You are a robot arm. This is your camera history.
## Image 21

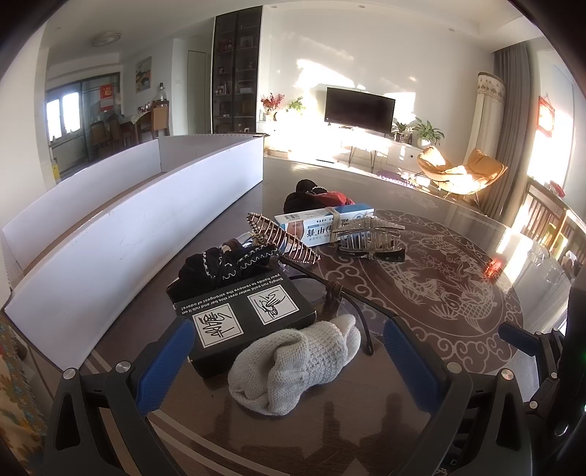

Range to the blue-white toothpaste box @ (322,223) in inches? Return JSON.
{"estimate_in": 11}
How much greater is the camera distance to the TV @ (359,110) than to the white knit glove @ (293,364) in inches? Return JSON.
{"estimate_in": 85}
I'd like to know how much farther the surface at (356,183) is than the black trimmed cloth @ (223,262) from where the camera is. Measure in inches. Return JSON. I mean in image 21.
{"estimate_in": 12}
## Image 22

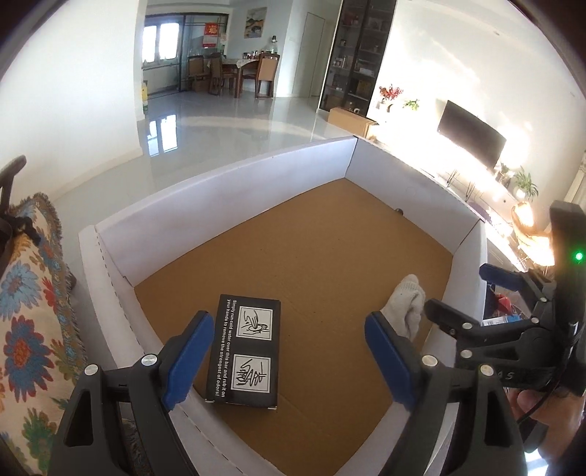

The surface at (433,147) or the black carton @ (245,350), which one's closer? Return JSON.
{"estimate": "black carton @ (245,350)"}
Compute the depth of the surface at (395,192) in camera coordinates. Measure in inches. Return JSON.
{"estimate_in": 15}
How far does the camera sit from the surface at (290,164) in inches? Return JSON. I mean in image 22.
{"estimate_in": 12}
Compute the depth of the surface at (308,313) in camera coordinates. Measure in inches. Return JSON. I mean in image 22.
{"estimate_in": 9}
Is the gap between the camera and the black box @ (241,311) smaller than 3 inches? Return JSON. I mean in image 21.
{"estimate": false}
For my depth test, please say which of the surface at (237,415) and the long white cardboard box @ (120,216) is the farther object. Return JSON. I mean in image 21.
{"estimate": "long white cardboard box @ (120,216)"}
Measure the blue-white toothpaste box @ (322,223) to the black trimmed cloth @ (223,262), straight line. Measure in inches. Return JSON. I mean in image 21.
{"estimate_in": 5}
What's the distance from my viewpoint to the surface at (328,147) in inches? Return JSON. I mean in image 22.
{"estimate_in": 13}
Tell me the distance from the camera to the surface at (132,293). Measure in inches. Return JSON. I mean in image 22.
{"estimate_in": 8}
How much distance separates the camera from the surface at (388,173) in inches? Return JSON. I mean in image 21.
{"estimate_in": 93}
